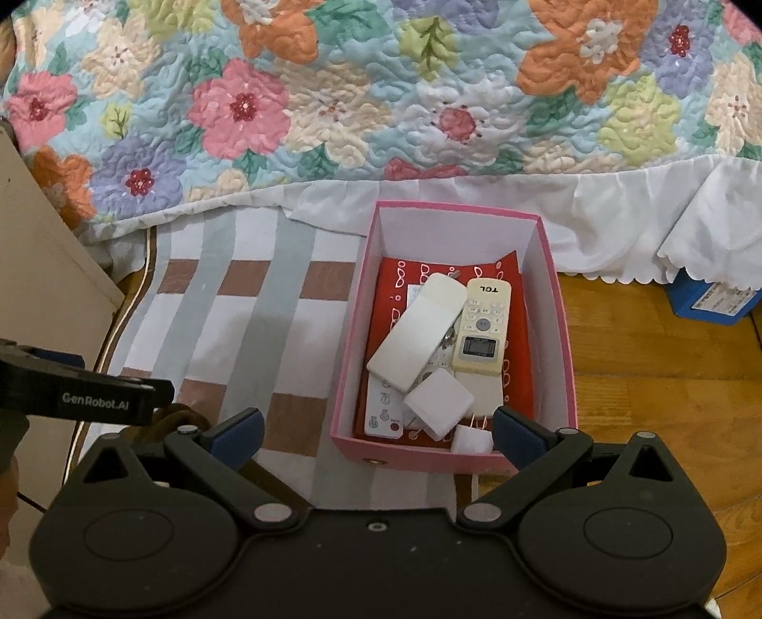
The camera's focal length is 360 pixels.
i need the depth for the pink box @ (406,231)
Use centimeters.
45.8 cm
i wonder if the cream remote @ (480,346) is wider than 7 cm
no
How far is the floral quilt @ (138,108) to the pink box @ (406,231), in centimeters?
44.0 cm
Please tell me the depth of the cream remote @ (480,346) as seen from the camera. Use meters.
0.388 m
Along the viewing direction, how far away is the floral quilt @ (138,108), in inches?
13.8 in
